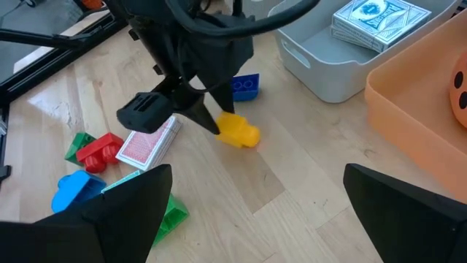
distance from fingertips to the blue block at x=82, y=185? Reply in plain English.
I'd put it at 12.4 inches.
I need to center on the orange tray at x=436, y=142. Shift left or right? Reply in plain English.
I'm going with right.
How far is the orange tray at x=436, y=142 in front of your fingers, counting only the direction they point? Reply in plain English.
3.1 inches ahead.
